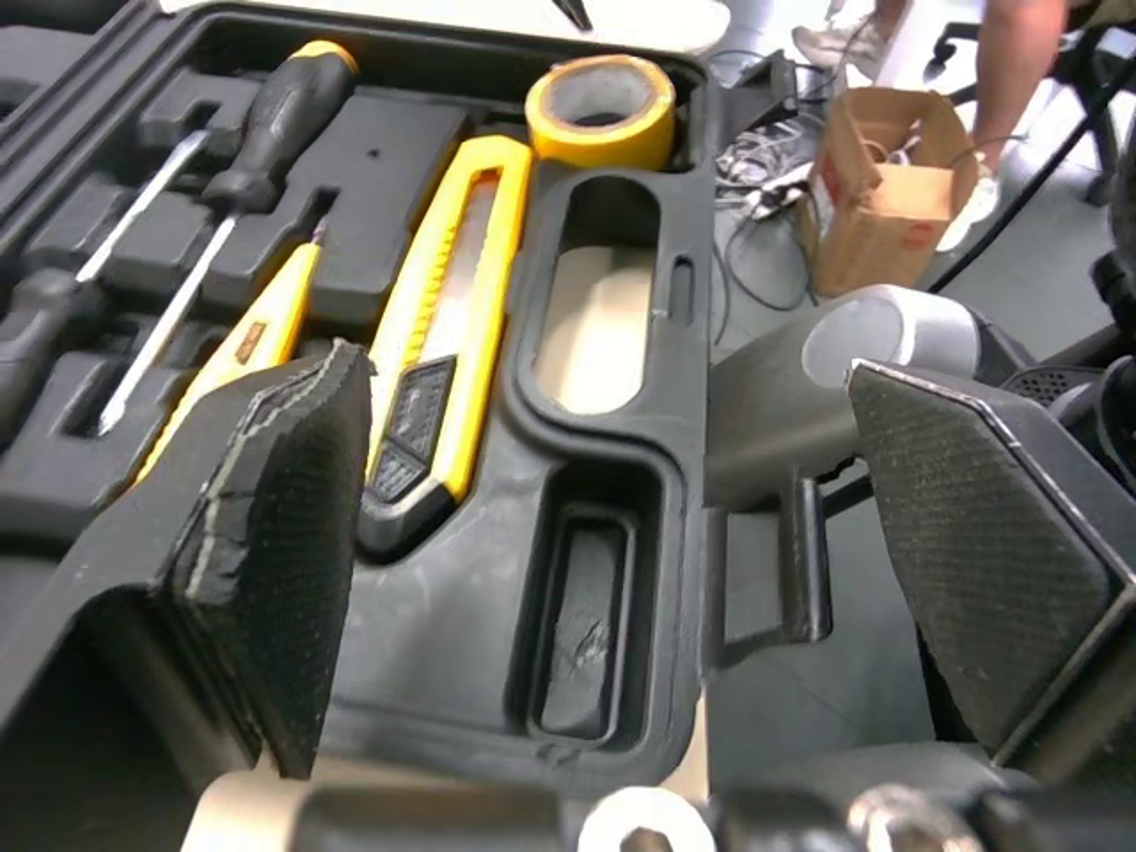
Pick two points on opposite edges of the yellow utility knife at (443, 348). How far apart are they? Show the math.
Actual span ≈ 3.2 cm
Endpoints: (376, 335), (495, 359)
Span in pixels = √((495 − 376)² + (359 − 335)²) = 121 px
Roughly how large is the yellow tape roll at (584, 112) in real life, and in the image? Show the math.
Actual span ≈ 4.6 cm
Endpoints: (526, 112), (673, 112)
Span in pixels = 673 − 526 = 147 px
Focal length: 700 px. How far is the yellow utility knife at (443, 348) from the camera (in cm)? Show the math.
Depth = focal length × actual span ÷ span in pixels = 700 × 3.2 ÷ 121 = 18.5 cm
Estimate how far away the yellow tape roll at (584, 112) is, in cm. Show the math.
Depth = focal length × actual span ÷ span in pixels = 700 × 4.6 ÷ 147 = 21.9 cm
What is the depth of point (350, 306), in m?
0.184
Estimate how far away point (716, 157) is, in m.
0.212
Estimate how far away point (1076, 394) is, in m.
0.270
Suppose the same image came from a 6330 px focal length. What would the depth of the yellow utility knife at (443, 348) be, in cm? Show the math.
Depth = focal length × actual span ÷ span in pixels = 6330 × 3.2 ÷ 121 = 167.4 cm
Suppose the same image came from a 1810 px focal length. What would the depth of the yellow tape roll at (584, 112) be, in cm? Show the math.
Depth = focal length × actual span ÷ span in pixels = 1810 × 4.6 ÷ 147 = 56.6 cm
